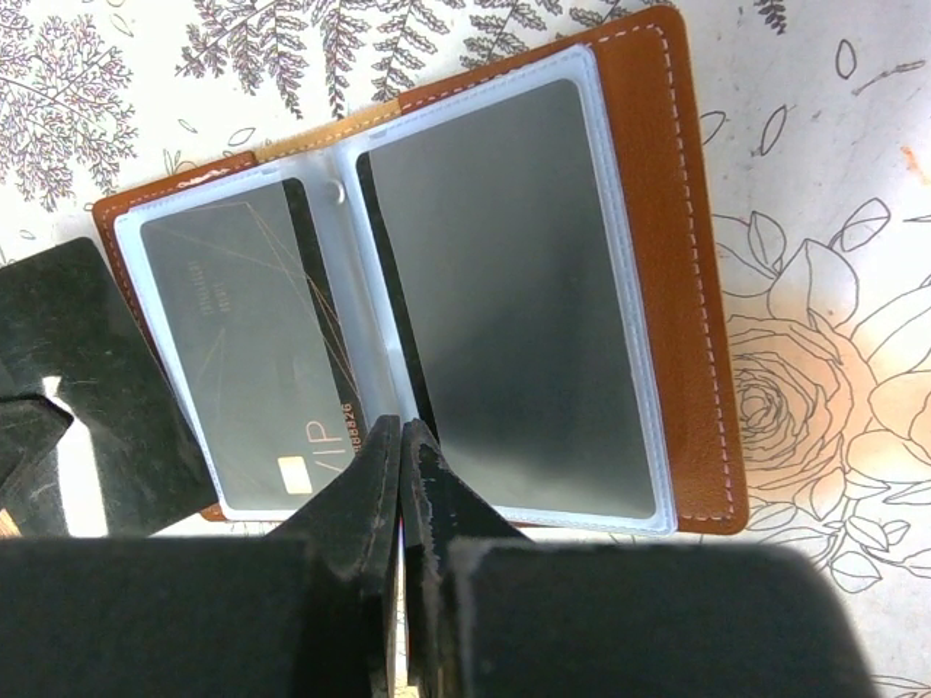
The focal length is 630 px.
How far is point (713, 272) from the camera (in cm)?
11.9
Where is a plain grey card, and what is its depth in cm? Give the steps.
Position in the image: (496, 269)
Edges: (465, 115), (544, 509)
Apparent size = sqrt((544 - 465)**2 + (509 - 115)**2) = 402 px
Actual size ~ 8.5 cm
Depth = focal length * actual size / apparent size = 630 * 8.5 / 402 = 13.3 cm
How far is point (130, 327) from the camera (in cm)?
17.6
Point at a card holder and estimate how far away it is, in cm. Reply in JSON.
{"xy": [624, 66], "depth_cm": 11.4}
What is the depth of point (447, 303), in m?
0.139
